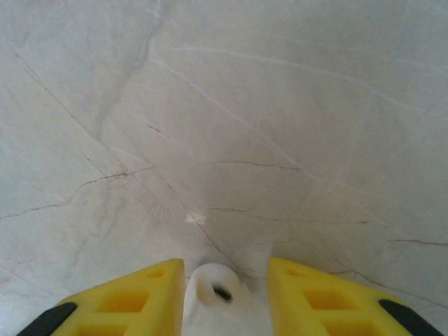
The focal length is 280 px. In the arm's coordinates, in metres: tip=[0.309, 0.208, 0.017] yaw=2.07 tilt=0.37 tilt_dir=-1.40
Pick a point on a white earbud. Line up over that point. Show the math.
White earbud: at (213, 291)
Going straight down, the gripper lands at: (230, 261)
Gap right in the picture: about -0.004 m
Gap up in the picture: about -0.009 m
Picture right, in the arm's axes = (cos(yaw), sin(yaw)) = (cos(2.07), sin(2.07)) = (-0.479, 0.878)
Picture up, in the arm's axes = (-sin(yaw), cos(yaw)) = (-0.878, -0.479)
Move = gap right * picture right + gap up * picture up = -0.004 * (-0.479, 0.878) + (-0.009) * (-0.878, -0.479) = (0.010, 0.001) m
Target = tip + move = (0.309, 0.208) + (0.010, 0.001) = (0.319, 0.209) m
Distance to move = sqrt(0.010^2 + 0.001^2) = 0.010 m
Already lined up (within 0.02 m)? 0.010 < 0.02, so yes
